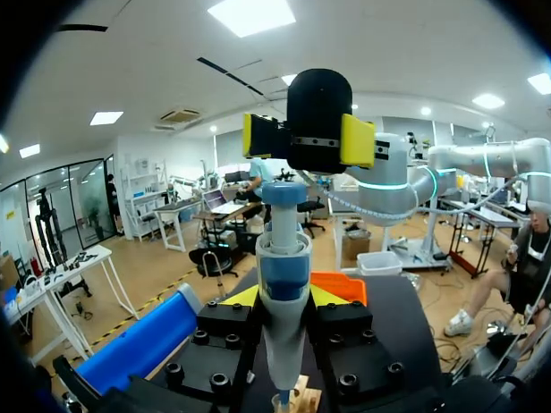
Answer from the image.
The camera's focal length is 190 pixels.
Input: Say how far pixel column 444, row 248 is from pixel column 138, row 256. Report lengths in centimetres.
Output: 512.8 centimetres
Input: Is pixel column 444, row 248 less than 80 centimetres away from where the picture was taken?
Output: no
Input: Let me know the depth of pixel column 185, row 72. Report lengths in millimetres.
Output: 1842 millimetres
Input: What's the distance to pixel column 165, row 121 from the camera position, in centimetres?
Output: 349.5 centimetres
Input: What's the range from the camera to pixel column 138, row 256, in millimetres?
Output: 2748 millimetres
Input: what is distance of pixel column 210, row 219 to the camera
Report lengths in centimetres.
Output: 191.6 centimetres
